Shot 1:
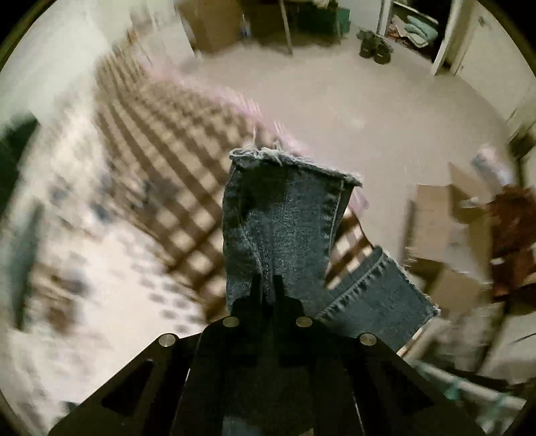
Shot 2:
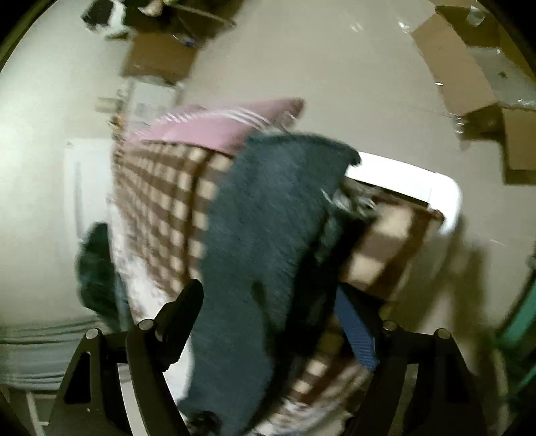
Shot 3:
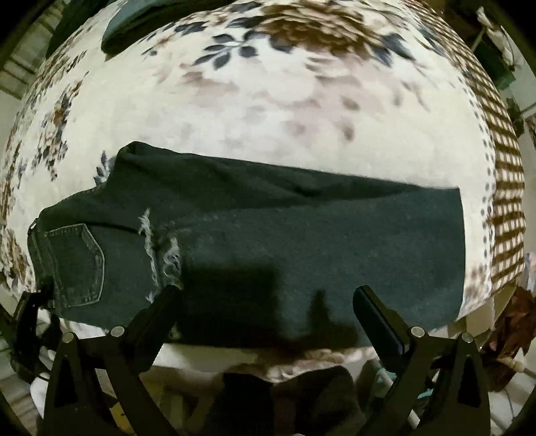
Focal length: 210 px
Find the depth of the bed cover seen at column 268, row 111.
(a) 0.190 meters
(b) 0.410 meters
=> (a) 0.190 meters
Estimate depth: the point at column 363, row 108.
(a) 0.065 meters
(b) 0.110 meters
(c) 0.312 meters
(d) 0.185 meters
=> (d) 0.185 meters
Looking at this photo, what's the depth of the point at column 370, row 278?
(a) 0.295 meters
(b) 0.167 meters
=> (b) 0.167 meters
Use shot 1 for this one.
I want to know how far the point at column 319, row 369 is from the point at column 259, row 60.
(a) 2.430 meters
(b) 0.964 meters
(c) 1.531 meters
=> (b) 0.964 meters
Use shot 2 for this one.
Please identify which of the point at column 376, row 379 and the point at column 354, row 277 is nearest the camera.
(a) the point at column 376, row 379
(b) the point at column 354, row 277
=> (a) the point at column 376, row 379
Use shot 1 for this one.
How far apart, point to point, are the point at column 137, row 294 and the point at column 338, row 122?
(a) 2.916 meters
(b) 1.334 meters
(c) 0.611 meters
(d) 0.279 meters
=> (c) 0.611 meters
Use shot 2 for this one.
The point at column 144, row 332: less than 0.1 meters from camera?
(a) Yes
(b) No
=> (a) Yes
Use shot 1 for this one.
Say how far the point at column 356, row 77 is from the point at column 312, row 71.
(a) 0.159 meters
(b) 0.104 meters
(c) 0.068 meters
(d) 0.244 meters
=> (a) 0.159 meters
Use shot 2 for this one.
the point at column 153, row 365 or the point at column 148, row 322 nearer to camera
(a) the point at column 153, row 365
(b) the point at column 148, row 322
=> (a) the point at column 153, row 365
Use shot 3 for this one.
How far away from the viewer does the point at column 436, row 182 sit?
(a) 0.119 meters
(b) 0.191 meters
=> (b) 0.191 meters
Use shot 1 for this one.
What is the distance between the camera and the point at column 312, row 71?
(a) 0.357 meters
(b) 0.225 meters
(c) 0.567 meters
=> (c) 0.567 meters
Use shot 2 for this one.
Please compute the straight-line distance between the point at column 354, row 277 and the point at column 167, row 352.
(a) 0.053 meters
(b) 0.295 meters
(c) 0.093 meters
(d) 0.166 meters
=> (c) 0.093 meters
